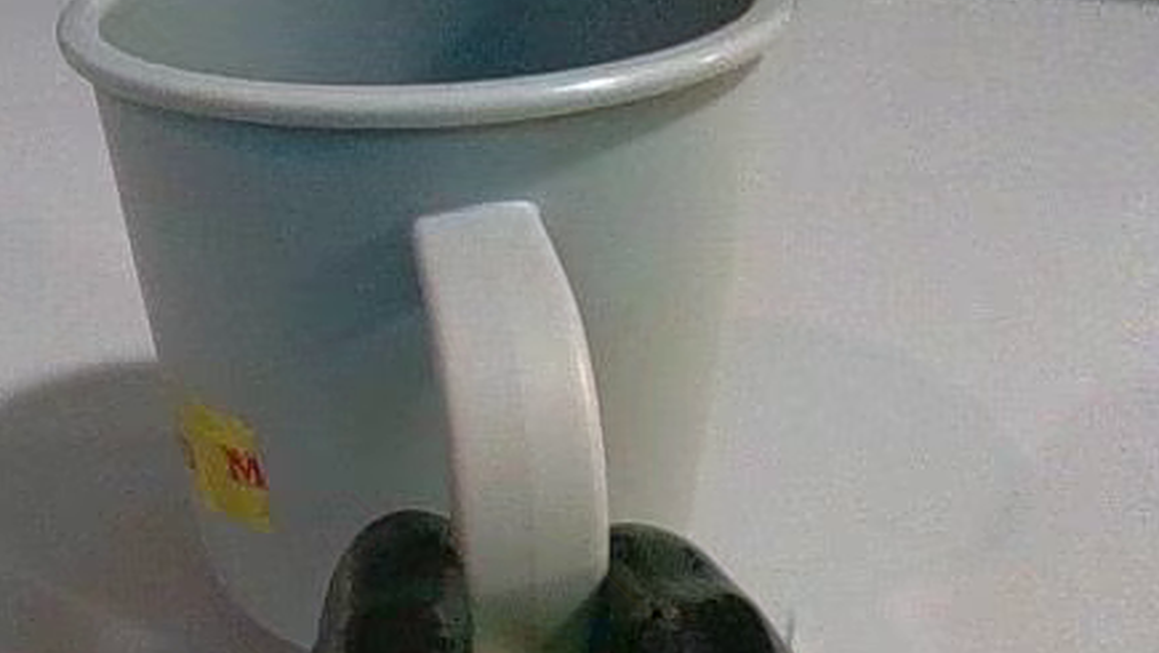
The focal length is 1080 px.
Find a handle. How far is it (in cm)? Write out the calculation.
Pixel: (512, 363)
Opposite edges: (451, 472), (604, 450)
Apparent size = sqrt((604 - 451)**2 + (472 - 450)**2) = 155 px
Physical size ~ 1.2 cm
Distance from the camera = focal length * physical size / apparent size = 1080 * 1.2 / 155 = 8.4 cm
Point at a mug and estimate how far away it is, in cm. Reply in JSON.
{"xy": [424, 155], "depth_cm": 10.3}
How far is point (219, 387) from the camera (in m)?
0.138
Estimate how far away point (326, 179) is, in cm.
10.7
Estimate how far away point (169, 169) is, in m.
0.119
